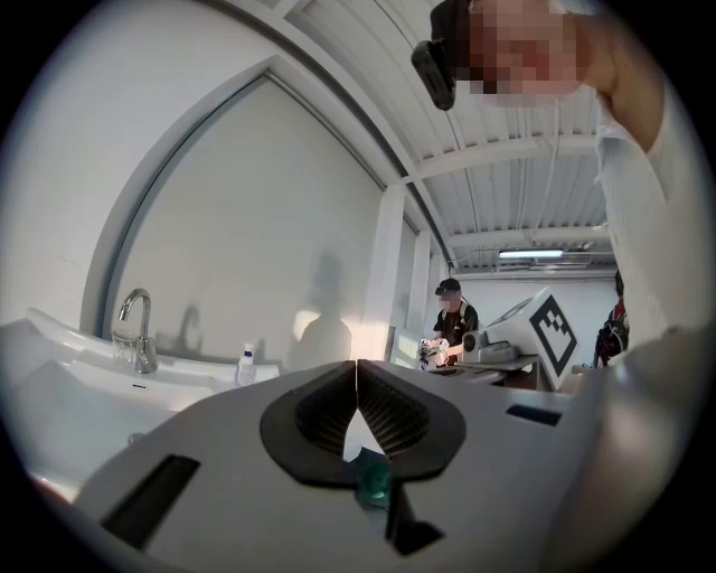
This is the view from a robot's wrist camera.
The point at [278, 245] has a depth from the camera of 84.1 cm.
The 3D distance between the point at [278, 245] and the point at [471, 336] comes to 90.9 cm.
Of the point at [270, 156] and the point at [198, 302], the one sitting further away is the point at [270, 156].
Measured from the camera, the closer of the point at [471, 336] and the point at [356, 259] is the point at [471, 336].
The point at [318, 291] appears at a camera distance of 104.9 cm.
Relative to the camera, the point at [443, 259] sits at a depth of 300.9 cm.
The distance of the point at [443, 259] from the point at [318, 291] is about 279.4 cm.
